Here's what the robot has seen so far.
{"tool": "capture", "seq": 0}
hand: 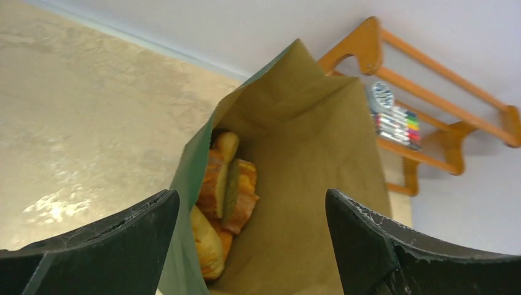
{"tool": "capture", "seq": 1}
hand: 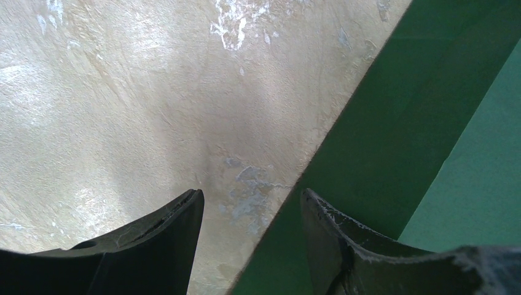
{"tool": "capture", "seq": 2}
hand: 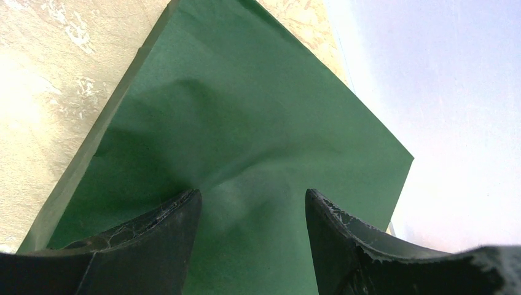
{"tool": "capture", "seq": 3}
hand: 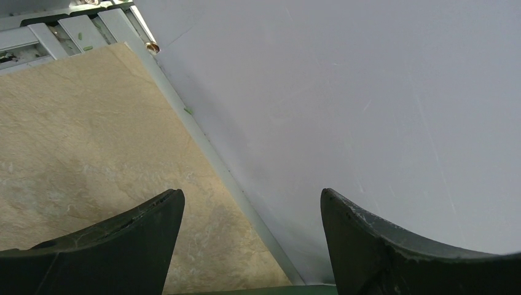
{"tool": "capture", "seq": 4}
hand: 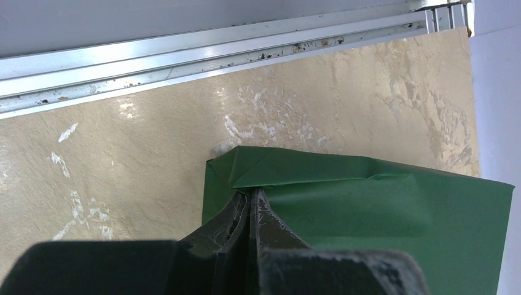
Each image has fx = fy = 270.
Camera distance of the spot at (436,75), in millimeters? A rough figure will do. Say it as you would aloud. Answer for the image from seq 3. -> One hundred forty-four millimetres
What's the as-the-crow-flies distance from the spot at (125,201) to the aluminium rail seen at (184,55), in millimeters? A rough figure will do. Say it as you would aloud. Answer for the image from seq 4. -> One hundred nineteen millimetres
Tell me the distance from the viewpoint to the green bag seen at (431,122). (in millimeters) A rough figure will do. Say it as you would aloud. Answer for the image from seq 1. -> One hundred twenty-nine millimetres
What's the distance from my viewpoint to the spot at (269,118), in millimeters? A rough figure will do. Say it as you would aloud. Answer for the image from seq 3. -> Two hundred twelve millimetres
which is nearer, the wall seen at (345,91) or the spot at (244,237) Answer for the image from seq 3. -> The wall seen at (345,91)
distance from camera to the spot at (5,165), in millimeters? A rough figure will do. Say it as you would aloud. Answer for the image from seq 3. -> One hundred twenty-seven millimetres
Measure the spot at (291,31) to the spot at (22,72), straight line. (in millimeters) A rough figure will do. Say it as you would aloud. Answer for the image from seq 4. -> Two hundred twenty-five millimetres
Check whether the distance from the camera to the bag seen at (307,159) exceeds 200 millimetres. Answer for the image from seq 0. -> Yes
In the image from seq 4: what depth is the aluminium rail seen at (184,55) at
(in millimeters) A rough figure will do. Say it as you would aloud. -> Two hundred ten millimetres
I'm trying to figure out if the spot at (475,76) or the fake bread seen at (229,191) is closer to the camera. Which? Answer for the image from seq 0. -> The fake bread seen at (229,191)
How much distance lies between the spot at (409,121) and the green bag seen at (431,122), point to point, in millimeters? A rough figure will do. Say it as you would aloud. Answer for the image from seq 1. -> Twelve millimetres
